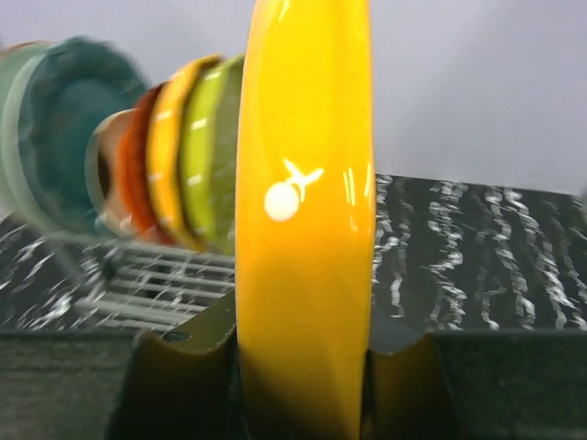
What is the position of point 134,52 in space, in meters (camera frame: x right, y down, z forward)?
(-0.304, -0.320, 0.663)

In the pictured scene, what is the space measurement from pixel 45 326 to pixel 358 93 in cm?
63.4

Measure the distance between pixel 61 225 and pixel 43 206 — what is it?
0.090ft

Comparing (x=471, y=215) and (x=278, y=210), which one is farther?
(x=471, y=215)

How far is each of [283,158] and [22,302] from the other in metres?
0.676

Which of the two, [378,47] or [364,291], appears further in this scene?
[378,47]

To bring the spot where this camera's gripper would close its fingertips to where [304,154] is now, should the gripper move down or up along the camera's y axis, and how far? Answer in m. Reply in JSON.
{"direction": "up", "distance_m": 0.033}

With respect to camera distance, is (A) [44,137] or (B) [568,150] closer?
(A) [44,137]

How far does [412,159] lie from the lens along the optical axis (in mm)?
726

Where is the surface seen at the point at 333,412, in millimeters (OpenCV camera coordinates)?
(8, 41, 79)

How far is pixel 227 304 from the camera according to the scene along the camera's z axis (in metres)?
0.106

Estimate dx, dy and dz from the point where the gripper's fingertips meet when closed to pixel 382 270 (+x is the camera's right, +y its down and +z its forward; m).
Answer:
(0.142, 0.058, 0.446)

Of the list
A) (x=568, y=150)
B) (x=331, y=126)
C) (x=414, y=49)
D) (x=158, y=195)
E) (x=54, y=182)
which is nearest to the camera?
(x=331, y=126)

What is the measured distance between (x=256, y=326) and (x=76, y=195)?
349mm

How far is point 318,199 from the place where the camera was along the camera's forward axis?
0.071 m

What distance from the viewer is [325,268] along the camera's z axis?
73 mm

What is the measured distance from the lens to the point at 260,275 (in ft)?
0.245

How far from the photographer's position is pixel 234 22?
1.940ft

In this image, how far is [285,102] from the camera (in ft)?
0.238

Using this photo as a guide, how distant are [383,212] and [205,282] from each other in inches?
13.79

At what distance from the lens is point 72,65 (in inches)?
12.95

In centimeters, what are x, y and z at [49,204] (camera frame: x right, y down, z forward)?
(-22.0, -1.7, 31.6)

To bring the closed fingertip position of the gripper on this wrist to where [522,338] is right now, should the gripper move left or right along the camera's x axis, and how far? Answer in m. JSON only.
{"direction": "right", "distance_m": 0.027}

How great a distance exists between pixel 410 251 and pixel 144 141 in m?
0.469

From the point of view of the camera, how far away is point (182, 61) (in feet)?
2.164

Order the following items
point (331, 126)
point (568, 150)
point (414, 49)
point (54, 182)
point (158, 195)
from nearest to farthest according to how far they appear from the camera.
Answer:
1. point (331, 126)
2. point (158, 195)
3. point (54, 182)
4. point (414, 49)
5. point (568, 150)

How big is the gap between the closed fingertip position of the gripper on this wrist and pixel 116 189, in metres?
0.276
